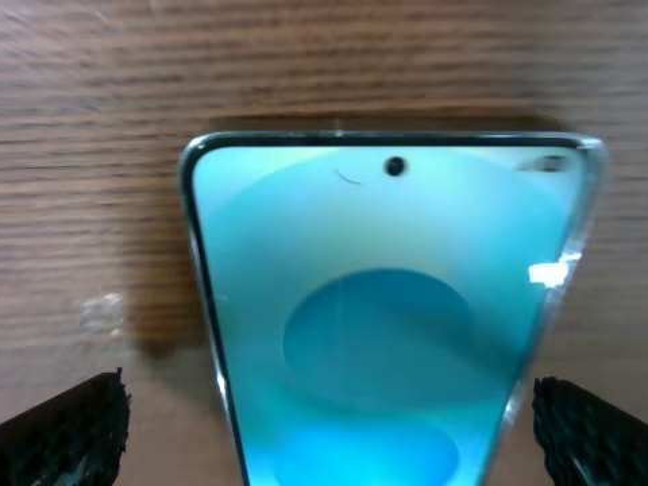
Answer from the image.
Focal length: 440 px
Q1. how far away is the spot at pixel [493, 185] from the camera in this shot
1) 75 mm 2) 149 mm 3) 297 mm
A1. 1)

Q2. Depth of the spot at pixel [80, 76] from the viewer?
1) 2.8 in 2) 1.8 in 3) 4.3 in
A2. 1)

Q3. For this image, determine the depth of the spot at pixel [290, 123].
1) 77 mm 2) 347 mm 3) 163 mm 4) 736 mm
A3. 1)

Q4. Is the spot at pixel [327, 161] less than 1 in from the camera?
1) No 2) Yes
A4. 1)

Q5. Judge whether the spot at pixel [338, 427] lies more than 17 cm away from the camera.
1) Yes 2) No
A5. 2)

